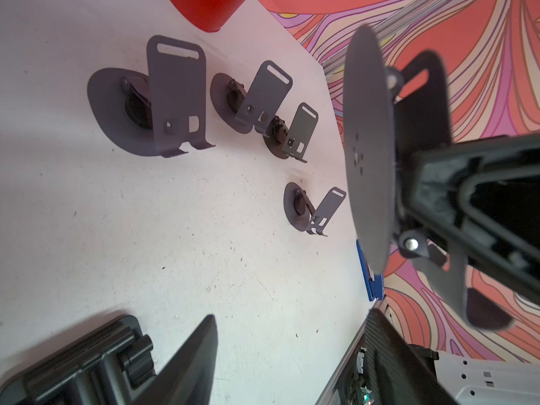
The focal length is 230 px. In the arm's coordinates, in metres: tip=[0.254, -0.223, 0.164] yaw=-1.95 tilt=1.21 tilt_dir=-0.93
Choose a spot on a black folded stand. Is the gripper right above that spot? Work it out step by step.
Black folded stand: at (75, 364)
Where the gripper would land: (132, 323)
Offset right in the image ~ -0.030 m
Offset up in the image ~ -0.020 m
Image right, in the arm's axes = (cos(yaw), sin(yaw)) = (cos(-1.95), sin(-1.95)) = (-0.370, -0.929)
Image up, in the arm's axes = (-sin(yaw), cos(yaw)) = (0.929, -0.370)
Move = offset right * image right + offset up * image up = -0.030 * (-0.370, -0.929) + (-0.020) * (0.929, -0.370) = (-0.007, 0.035) m
Target = tip + move = (0.254, -0.223) + (-0.007, 0.035) = (0.247, -0.188) m
Distance to move = sqrt((-0.007)**2 + 0.035**2) = 0.036 m
Lined up (within 0.02 m)? 0.036 >= 0.02, so no
